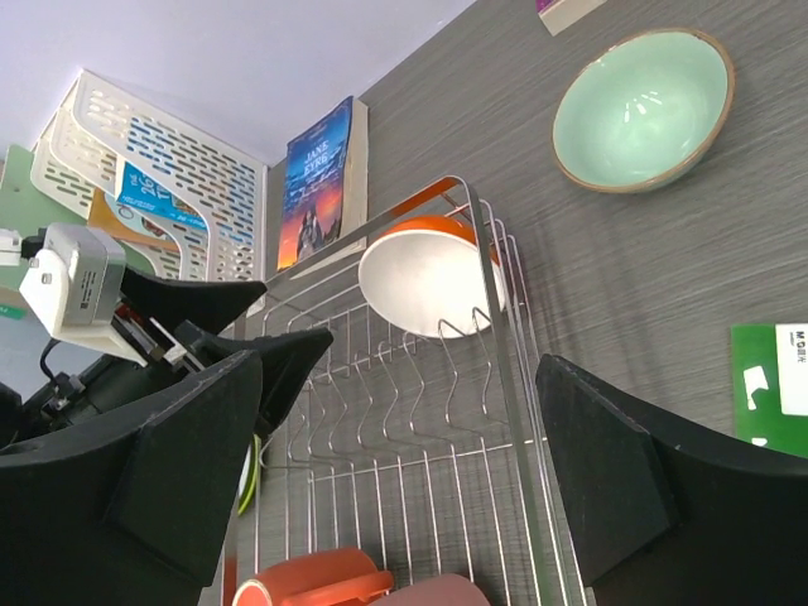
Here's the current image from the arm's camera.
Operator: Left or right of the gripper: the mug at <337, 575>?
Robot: left
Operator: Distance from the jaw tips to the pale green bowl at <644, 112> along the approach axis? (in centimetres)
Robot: 26.4
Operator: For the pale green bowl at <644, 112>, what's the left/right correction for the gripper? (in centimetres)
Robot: right: 18.1
